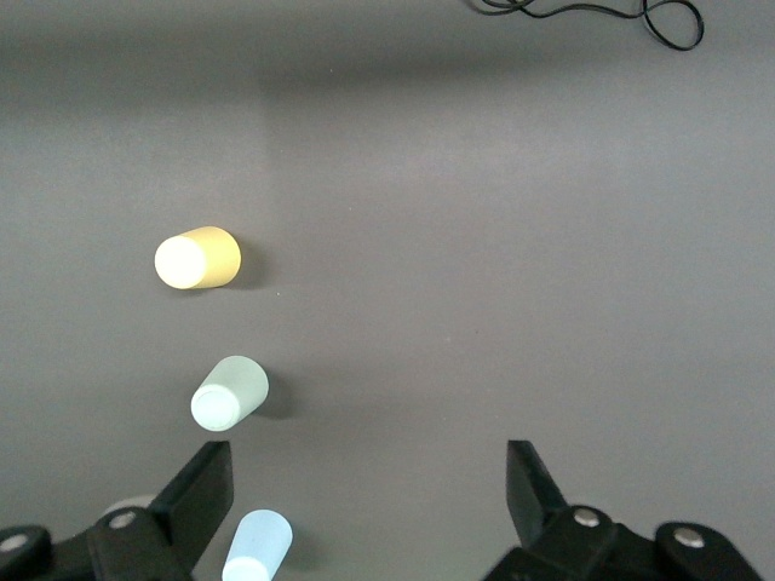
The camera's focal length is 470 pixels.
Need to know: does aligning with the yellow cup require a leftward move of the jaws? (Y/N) Y
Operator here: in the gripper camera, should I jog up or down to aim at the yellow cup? up
